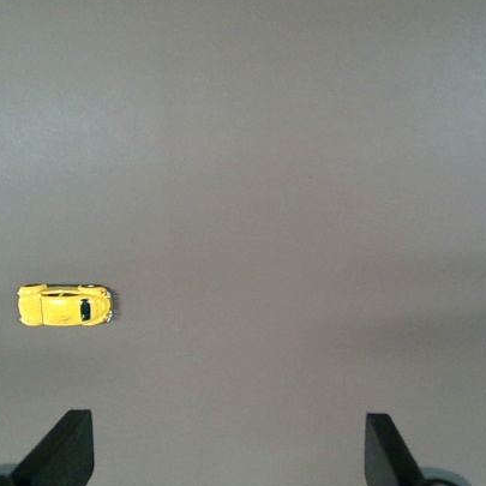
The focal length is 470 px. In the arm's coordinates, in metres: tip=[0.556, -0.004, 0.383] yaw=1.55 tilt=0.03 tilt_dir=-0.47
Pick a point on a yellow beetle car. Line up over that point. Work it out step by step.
Yellow beetle car: at (46, 305)
Spot straight below the gripper: (254, 259)
Gap right in the picture ≈ -0.231 m
Gap up in the picture ≈ -0.043 m
Picture right, in the arm's axes = (cos(yaw), sin(yaw)) = (cos(1.55), sin(1.55)) = (0.021, 1.000)
Picture up, in the arm's axes = (-sin(yaw), cos(yaw)) = (-1.000, 0.021)
Move = gap right × picture right + gap up × picture up = -0.231 × (0.021, 1.000) + (-0.043) × (-1.000, 0.021) = (0.038, -0.232) m
New position = tip + move = (0.556, -0.004) + (0.038, -0.232) = (0.594, -0.236) m
Distance to move = √(0.038² + (-0.232)²) = 0.235 m
Lined up to begin with (within 0.02 m)? 0.235 ≥ 0.02, so no
